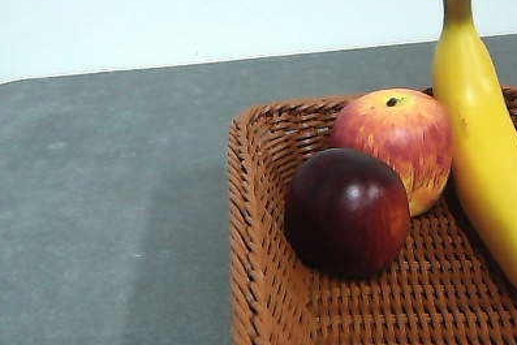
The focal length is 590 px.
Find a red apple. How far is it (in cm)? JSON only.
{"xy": [401, 126], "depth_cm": 32.2}
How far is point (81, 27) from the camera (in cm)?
67.2
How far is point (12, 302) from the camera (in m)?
0.34
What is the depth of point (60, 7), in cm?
66.1
